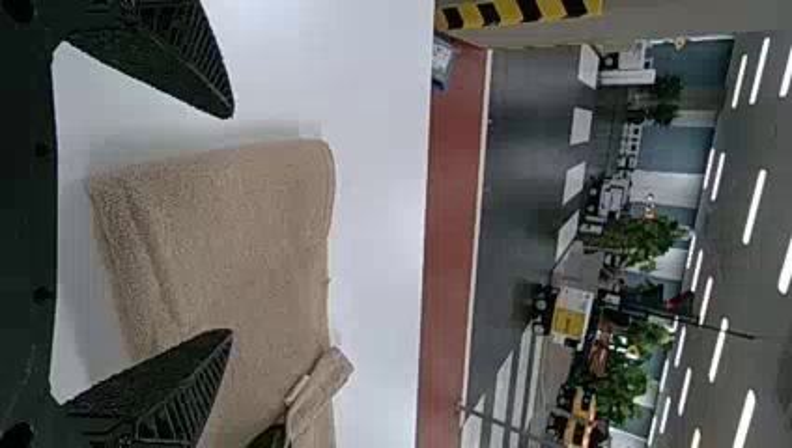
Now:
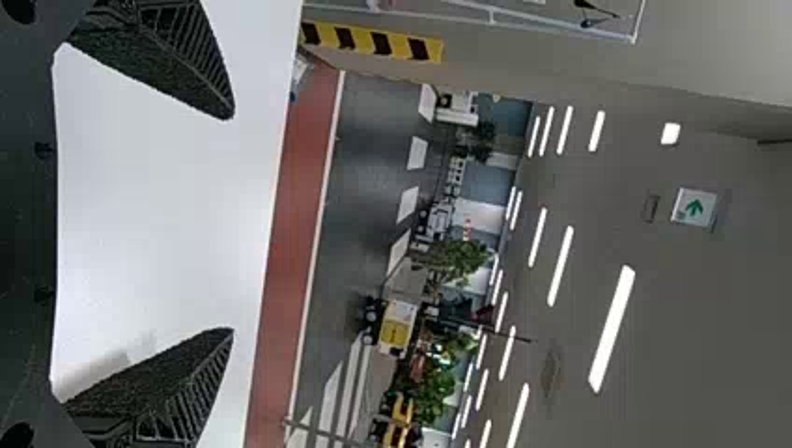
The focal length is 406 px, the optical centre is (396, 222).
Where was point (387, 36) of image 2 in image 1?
[535, 0]
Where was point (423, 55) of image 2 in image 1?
[579, 9]
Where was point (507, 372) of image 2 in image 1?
[719, 373]
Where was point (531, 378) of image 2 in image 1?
[758, 383]
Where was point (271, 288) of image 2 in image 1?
[436, 277]
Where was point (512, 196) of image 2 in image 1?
[711, 160]
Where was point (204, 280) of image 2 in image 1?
[364, 268]
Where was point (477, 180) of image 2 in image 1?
[659, 146]
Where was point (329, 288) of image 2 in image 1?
[494, 276]
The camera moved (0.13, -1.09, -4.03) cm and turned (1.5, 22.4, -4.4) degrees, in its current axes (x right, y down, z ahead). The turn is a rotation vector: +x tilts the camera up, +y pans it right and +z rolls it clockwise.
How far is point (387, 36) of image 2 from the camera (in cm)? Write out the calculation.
Match in image 1: (535, 0)
Lens distortion: small
Without the rotation = (535, 0) rotated by (-1.5, -22.4, 4.4) degrees = (385, 31)
Parallax in y = 31 − 36 = -5 px, too small to triangulate
Depth ≈ 195.6 cm
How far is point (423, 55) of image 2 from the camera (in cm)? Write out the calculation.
Match in image 1: (579, 9)
Lens distortion: small
Without the rotation = (579, 9) rotated by (-1.5, -22.4, 4.4) degrees = (422, 49)
Parallax in y = 49 − 55 = -6 px, too small to triangulate
Depth ≈ 196.5 cm
